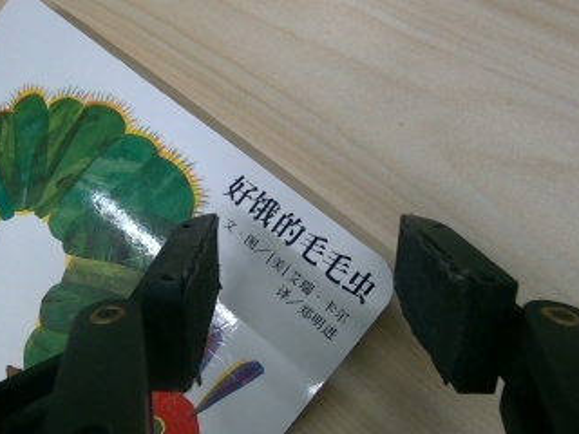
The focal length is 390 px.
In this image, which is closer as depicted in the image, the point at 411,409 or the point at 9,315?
the point at 411,409

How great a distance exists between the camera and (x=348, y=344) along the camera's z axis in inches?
4.77

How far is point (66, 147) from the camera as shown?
153 mm

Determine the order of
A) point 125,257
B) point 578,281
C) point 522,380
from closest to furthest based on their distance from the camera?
point 522,380 → point 578,281 → point 125,257

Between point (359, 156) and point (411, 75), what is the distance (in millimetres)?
33

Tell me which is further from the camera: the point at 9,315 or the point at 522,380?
the point at 9,315

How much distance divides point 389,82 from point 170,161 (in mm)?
82

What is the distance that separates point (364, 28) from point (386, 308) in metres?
0.097

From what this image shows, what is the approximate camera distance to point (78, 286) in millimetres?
142

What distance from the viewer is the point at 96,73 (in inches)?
6.15

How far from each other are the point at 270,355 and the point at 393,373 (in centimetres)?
3.8

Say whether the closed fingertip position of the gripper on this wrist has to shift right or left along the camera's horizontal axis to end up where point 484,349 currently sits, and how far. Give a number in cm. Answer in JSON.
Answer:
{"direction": "right", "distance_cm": 3.0}

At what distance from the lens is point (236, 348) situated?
5.01 inches

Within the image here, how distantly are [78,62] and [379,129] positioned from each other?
0.125 meters

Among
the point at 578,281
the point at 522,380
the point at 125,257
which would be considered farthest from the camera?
the point at 125,257

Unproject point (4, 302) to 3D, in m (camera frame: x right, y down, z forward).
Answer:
(-0.111, 0.033, 0.147)

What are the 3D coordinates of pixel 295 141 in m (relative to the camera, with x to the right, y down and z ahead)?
(0.002, -0.026, 0.138)

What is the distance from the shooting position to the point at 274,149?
5.45 inches

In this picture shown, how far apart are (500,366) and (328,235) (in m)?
0.065

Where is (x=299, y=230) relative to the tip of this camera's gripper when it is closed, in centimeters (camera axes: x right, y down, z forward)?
(-0.1, -0.2, 1.7)

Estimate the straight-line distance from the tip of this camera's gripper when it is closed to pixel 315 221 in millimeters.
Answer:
18

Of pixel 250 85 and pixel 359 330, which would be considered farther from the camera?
pixel 250 85

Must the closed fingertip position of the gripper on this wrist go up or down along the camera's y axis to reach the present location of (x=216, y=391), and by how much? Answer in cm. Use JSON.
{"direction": "down", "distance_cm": 5.0}

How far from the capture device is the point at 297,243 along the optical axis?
0.129 metres

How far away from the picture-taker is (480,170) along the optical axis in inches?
4.93

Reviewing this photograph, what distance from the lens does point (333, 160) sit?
134mm

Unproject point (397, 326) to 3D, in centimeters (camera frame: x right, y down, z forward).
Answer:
(3.3, 3.3, 12.2)
